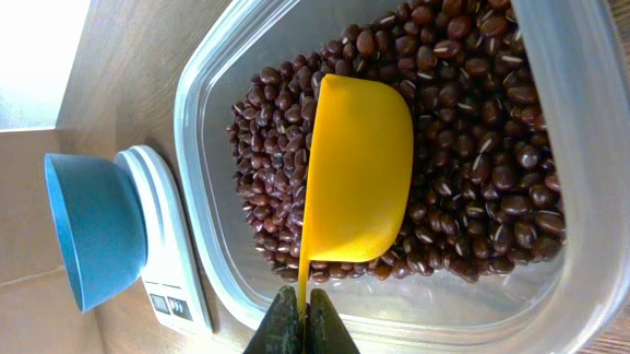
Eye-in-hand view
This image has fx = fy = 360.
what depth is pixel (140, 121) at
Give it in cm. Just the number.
43.8

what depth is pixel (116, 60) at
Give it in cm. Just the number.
47.8

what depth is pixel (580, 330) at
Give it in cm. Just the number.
6.2

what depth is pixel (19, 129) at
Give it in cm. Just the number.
98.3

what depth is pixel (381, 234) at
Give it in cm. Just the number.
10.9

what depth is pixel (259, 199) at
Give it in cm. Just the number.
16.4

